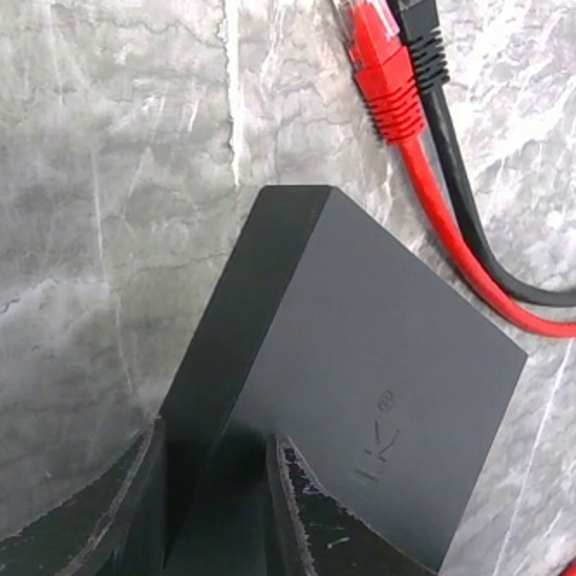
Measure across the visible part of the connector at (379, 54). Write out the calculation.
True size ≈ 1.4 cm
Opposite edges: (353, 65), (402, 45)
Size in the image = √((402 − 353)² + (65 − 45)²) = 53 px
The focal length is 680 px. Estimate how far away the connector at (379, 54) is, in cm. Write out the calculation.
Depth = focal length × true size ÷ size in the image = 680 × 1.4 ÷ 53 = 18.0 cm
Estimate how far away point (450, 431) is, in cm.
18.8
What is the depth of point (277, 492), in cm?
10.8
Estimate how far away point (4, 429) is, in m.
0.140
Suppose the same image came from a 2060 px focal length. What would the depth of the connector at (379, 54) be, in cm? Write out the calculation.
Depth = focal length × true size ÷ size in the image = 2060 × 1.4 ÷ 53 = 54.4 cm
